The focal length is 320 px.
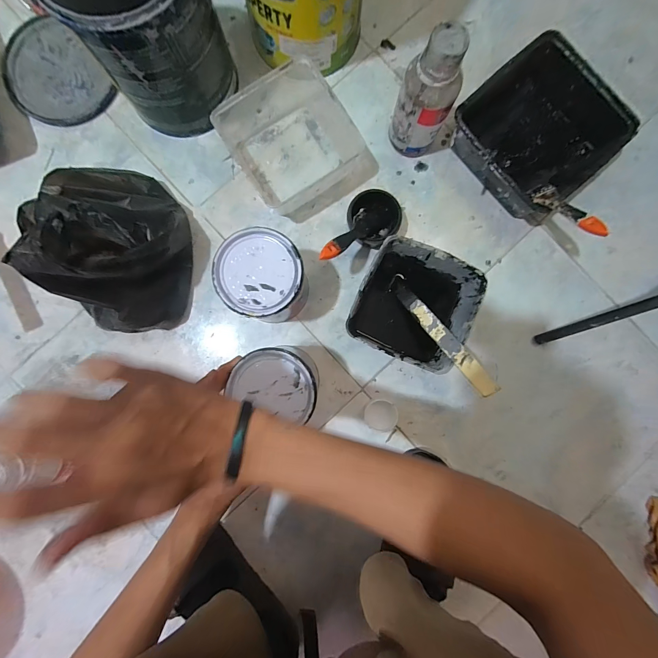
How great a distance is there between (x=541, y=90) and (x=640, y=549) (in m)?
0.74

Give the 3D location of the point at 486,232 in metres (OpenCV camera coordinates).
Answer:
(0.257, -0.156, 0.512)

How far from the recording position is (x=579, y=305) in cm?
50.6

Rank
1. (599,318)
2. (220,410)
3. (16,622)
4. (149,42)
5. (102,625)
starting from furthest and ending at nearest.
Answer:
1. (16,622)
2. (599,318)
3. (149,42)
4. (102,625)
5. (220,410)

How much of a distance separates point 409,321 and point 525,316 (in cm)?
18.9

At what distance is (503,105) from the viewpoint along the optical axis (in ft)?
1.68

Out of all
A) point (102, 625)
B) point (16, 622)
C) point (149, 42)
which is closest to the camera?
point (102, 625)

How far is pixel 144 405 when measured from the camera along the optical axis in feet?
0.67

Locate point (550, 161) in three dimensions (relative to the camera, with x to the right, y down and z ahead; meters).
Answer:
(0.360, -0.272, 0.513)

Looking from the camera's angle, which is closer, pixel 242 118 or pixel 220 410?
pixel 220 410

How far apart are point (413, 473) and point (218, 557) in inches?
15.58

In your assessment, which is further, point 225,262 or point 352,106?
point 352,106

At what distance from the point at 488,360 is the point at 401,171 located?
33.6 centimetres

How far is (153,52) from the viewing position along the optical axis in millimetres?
364

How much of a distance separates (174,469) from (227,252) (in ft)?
0.82

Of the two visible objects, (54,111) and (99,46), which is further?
(54,111)

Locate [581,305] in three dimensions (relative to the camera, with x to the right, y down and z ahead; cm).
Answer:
(40.6, -3.8, 50.7)

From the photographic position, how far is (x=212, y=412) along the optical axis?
0.23m

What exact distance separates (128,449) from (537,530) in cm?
28.6

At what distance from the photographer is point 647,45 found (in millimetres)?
522

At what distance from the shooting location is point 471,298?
17.56 inches

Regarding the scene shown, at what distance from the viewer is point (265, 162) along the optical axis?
0.50 m

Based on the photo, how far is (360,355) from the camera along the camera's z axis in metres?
0.50
